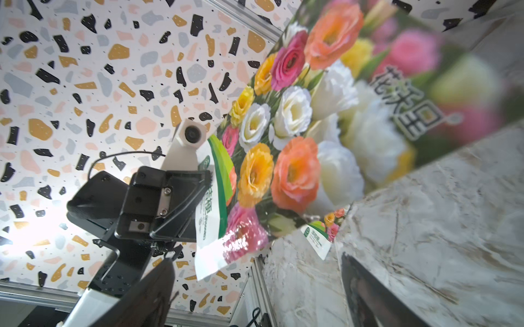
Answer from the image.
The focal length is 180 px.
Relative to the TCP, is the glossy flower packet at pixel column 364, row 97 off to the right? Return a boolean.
true
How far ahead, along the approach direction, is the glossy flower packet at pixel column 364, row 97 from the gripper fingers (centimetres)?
0.7 cm
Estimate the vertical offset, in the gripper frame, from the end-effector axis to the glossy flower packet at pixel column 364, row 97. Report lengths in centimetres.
up: 7.8 cm
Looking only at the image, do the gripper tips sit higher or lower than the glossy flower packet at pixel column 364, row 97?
lower
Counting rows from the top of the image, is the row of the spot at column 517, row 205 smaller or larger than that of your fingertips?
smaller
